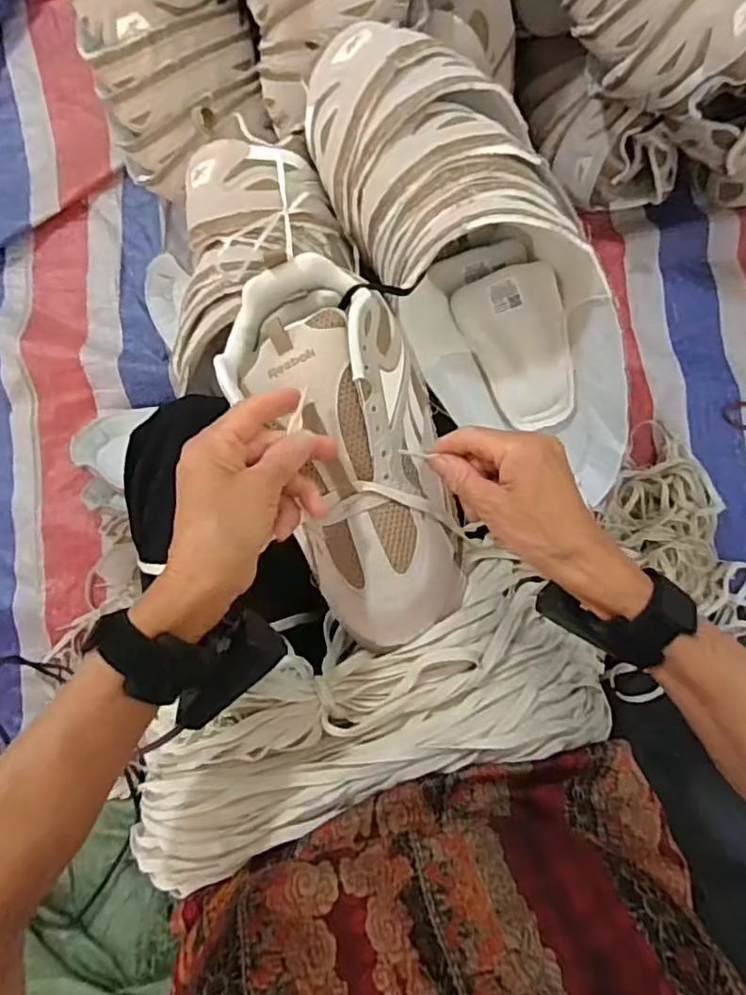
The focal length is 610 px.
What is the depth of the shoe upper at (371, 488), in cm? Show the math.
Edges: (266, 271), (441, 621)
Real size: about 26.3 cm
Size in the image = sqrt((441 - 266)^2 + (621 - 271)^2) = 391 px
Distance = focal length * real size / size in the image = 610 * 26.3 / 391 = 41.0 cm
